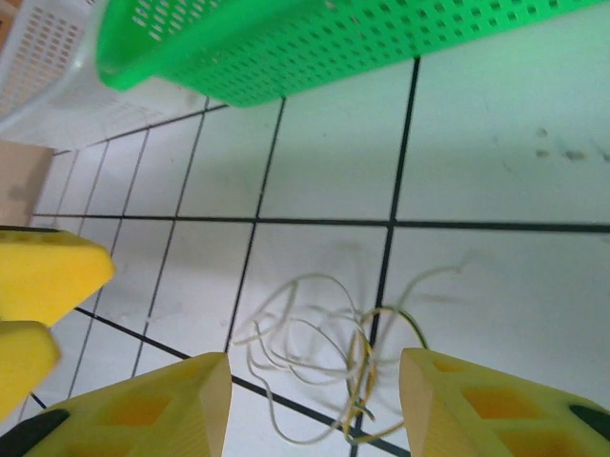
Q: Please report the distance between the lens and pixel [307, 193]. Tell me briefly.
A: Depth: 230 mm.
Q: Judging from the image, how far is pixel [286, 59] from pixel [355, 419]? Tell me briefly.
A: About 185 mm, straight-line.
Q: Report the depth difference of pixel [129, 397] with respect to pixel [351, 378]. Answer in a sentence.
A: That's about -109 mm.
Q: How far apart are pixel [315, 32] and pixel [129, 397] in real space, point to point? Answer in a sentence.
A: That's roughly 171 mm.
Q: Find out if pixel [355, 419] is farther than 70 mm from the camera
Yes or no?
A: yes
